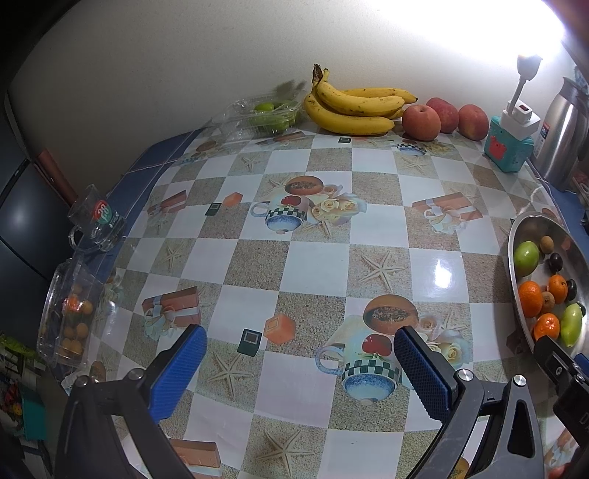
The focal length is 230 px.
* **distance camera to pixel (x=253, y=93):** 42.8 cm
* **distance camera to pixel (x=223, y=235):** 27.8 cm
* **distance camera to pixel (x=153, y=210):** 34.5 cm
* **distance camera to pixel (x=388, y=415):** 14.5 cm
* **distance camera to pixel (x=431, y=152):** 29.8 cm
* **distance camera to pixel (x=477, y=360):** 14.8 cm
